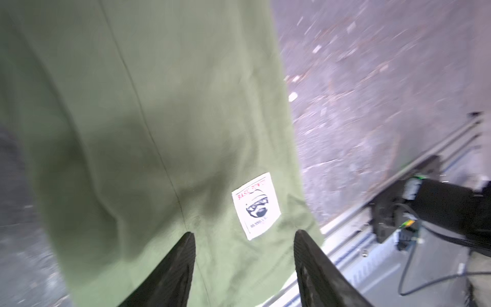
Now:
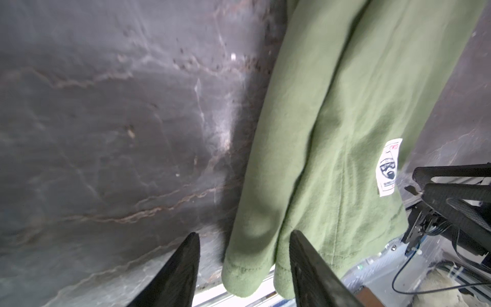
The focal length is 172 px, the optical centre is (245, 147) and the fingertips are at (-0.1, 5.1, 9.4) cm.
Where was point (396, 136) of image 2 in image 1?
[253, 176]
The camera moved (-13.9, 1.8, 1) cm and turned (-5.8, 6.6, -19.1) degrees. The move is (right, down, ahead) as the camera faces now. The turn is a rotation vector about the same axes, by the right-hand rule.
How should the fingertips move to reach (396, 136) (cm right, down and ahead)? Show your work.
Same point in image 1: (253, 176)
Lens distortion: small
Without the rotation = (253, 176) rotated by (5.8, -6.6, 19.1) degrees = (227, 156)
Shift in x = 227 - 396 = -169 px
Pixels from centre = 227 - 245 = -18 px
Depth = (focal length · move right - pixels from centre · move ahead) / shift = (172 · (-13.9) - (-18) · 1) / (-169) = (-2390.8 - (-18)) / (-169) = -2372.8 / (-169) = 14.0 cm
Right of the camera = (x - centre x) · depth / focal length = (396 - 245) · 14.0 / 172 = 12.3 cm
Down from the camera = (y - centre y) · depth / focal length = (136 - 147) · 14.0 / 172 = -0.9 cm
From the fingertips = (right, down, depth) - fingertips = (12.3, -0.9, 14.0) - (-0.1, 5.1, 9.4) = (12.4, -6.0, 4.6) cm
Between the fingers? no
